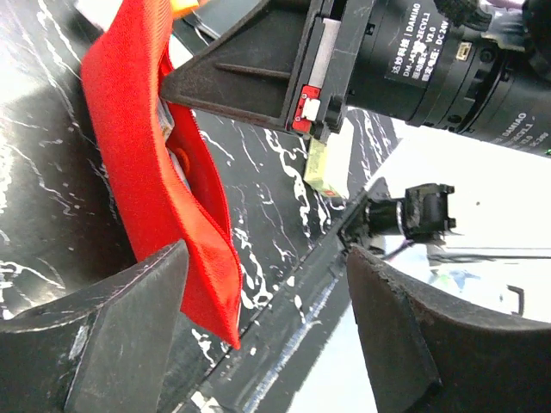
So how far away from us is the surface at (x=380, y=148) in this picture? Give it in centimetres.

Close to 65.2 cm.

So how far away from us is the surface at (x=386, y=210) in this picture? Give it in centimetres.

Close to 53.3 cm.

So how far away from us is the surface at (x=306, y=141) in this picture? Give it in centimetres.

Close to 46.0 cm.

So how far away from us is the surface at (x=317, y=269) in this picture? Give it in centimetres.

Close to 45.7 cm.

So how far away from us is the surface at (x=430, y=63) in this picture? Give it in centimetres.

Close to 14.0 cm.

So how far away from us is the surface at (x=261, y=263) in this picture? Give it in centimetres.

Close to 37.4 cm.

